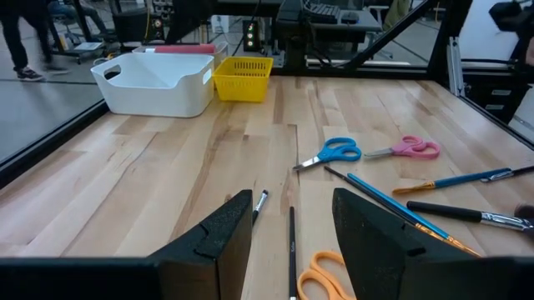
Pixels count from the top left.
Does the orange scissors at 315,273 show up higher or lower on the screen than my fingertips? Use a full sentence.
In the picture, the orange scissors at 315,273 appears lower than the fingertips.
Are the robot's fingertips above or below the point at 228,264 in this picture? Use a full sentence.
The robot's fingertips appear above the point at 228,264 in the picture.
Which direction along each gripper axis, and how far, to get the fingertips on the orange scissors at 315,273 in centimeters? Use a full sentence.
3.0 centimetres right, 12.2 centimetres down and 8.7 centimetres forward to get there.
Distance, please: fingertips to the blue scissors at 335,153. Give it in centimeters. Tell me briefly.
I estimate 29.6 centimetres.
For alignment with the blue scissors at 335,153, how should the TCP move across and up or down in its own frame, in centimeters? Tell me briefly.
Shift 8.4 centimetres right and 8.0 centimetres down.
